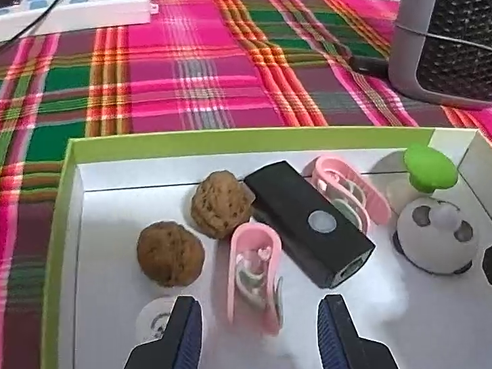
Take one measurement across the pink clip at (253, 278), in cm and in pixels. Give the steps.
True size ≈ 2.0 cm
Opposite edges: (229, 278), (279, 278)
Apparent size = 279 − 229 = 50 px
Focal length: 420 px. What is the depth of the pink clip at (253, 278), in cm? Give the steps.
Depth = focal length × true size ÷ apparent size = 420 × 2.0 ÷ 50 = 16.8 cm
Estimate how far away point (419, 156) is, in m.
0.212
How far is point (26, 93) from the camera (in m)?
0.262
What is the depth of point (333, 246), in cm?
17.4
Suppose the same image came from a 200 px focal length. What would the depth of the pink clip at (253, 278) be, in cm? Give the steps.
Depth = focal length × true size ÷ apparent size = 200 × 2.0 ÷ 50 = 8.0 cm
